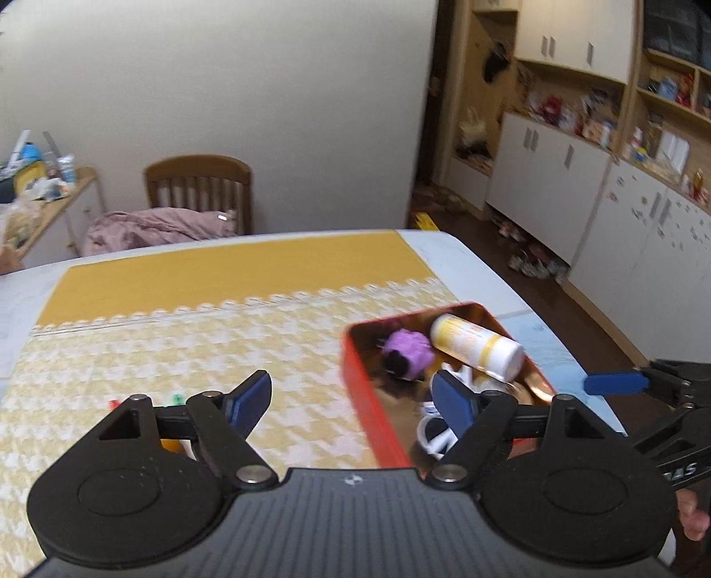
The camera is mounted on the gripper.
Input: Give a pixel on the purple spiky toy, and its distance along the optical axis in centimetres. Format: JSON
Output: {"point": [409, 351], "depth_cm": 33.7}
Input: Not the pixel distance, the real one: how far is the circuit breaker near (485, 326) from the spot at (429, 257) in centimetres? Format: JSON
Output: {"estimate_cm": null}
